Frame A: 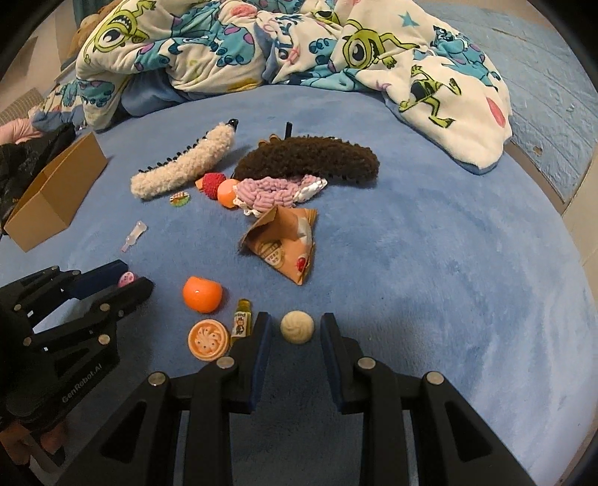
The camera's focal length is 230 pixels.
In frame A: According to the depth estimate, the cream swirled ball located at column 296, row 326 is 12.0 cm from the camera.
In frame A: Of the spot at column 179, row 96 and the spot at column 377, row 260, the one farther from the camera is the spot at column 179, row 96.
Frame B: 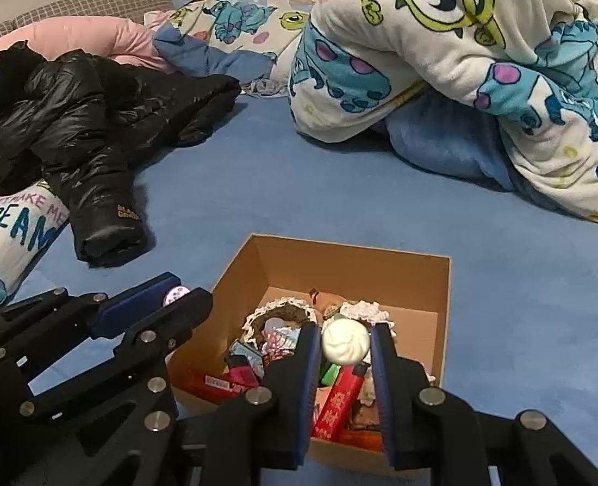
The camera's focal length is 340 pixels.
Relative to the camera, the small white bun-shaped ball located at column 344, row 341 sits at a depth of 11.7 cm.
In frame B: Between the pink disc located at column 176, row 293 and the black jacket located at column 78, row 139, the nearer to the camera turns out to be the pink disc.
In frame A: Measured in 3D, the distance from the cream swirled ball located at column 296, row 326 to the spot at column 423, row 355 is 7.6 cm.
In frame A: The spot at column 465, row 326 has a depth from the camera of 11.3 cm.
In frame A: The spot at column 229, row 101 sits 39.1 cm from the camera.
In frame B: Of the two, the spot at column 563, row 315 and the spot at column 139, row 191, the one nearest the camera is the spot at column 563, row 315.
